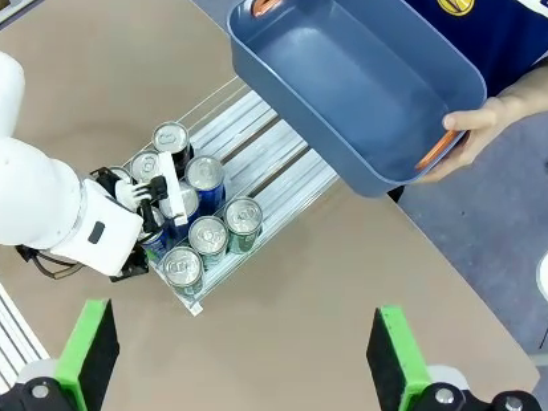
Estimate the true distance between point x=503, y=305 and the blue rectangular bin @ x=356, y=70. 57.1 inches.
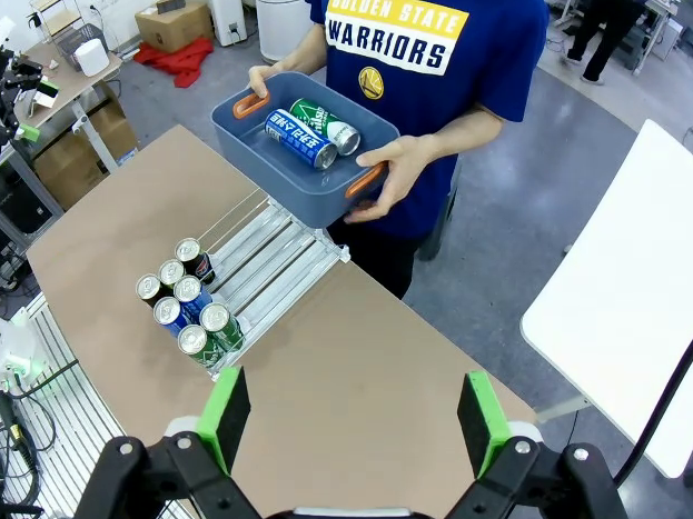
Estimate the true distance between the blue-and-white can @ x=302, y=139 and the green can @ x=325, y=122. 2.3 inches.
